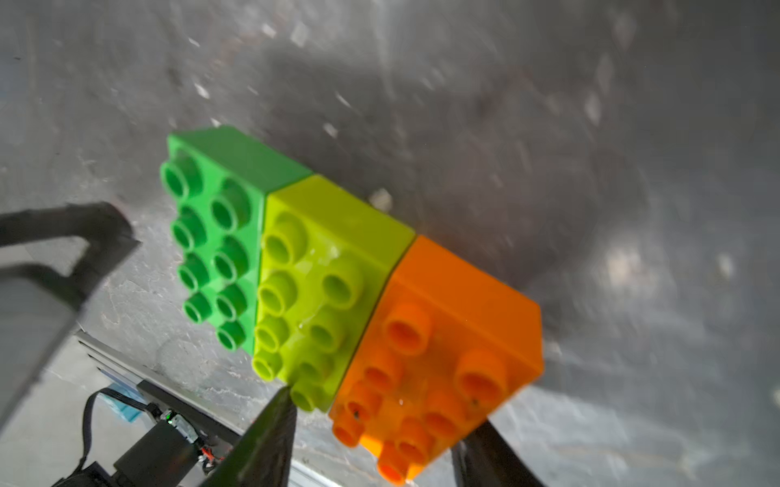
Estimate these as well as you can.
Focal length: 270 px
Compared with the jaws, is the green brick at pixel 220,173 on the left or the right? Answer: left
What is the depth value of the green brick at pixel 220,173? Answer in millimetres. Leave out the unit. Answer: 66
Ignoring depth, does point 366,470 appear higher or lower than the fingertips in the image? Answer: lower
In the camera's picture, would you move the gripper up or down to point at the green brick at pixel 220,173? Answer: up
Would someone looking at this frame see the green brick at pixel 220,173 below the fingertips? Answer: no
